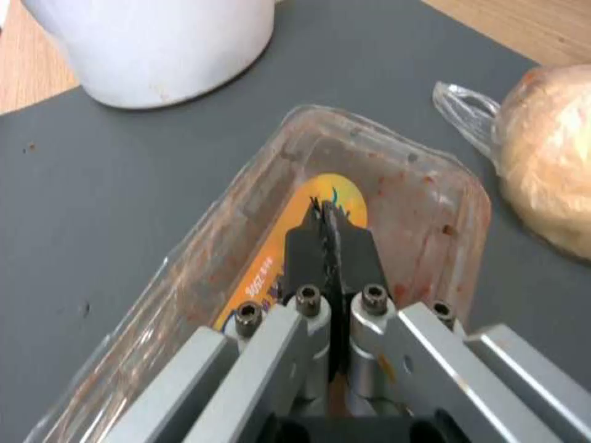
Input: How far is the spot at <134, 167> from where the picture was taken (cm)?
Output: Looks like 20.5 cm.
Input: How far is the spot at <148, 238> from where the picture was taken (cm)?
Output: Looks like 17.3 cm.
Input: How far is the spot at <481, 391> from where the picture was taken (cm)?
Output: Looks like 6.0 cm.
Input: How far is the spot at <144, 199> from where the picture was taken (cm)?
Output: Looks like 18.9 cm.
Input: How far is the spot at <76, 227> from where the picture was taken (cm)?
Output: Looks like 18.4 cm.
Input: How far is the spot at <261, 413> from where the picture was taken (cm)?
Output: Looks like 6.2 cm.
